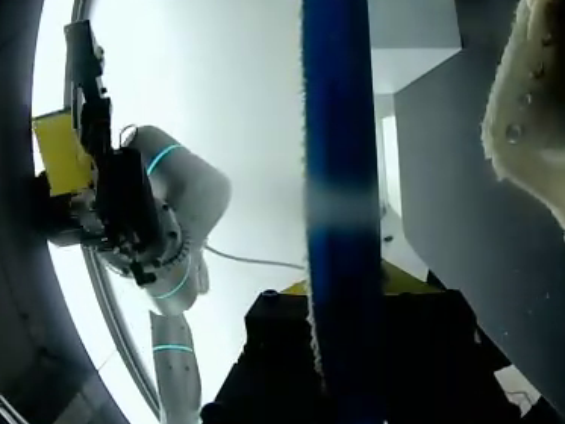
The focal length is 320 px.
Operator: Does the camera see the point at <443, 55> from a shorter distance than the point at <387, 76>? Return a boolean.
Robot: True
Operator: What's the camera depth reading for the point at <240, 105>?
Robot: 1545 millimetres.
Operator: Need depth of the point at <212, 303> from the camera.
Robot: 1879 millimetres.
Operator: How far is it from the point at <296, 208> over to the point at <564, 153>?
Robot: 1564 millimetres.
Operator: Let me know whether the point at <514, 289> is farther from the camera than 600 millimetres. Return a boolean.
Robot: False
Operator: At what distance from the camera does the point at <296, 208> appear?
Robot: 1651 millimetres.
